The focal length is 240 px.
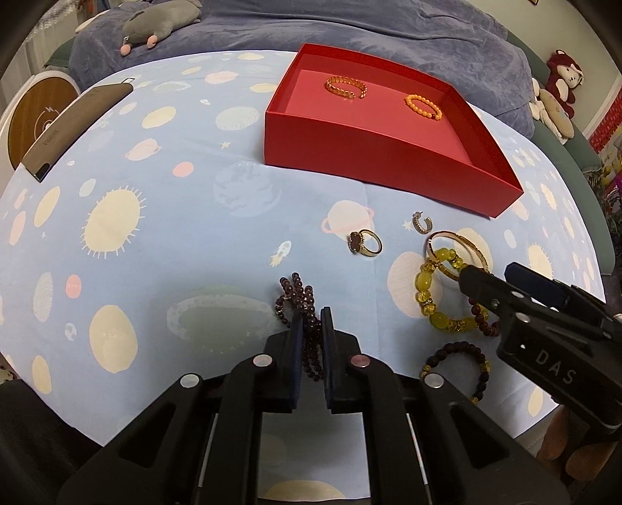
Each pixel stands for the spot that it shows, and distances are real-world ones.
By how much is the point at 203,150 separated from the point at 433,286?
0.221 meters

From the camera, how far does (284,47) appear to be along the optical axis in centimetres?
58.3

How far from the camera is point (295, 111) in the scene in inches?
8.74

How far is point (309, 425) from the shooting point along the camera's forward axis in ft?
0.357

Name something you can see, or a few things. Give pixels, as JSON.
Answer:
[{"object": "garnet bead bracelet", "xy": [297, 295]}]

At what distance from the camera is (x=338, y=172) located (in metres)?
0.181

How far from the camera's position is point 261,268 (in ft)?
0.485

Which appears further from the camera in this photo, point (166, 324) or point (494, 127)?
point (494, 127)

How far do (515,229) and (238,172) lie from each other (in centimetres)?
30.7

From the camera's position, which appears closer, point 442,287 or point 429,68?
point 442,287

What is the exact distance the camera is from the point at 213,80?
9.90 inches

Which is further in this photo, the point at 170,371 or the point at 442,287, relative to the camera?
the point at 442,287

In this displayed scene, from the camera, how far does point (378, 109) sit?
10.05 inches

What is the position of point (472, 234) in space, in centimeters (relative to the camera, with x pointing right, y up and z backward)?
(15.4, 1.7, -19.1)

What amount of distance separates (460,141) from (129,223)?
390 mm

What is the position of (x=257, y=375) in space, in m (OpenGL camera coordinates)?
(-0.017, -0.039, -0.067)

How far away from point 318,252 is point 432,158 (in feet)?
0.364

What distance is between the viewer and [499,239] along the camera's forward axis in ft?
0.643
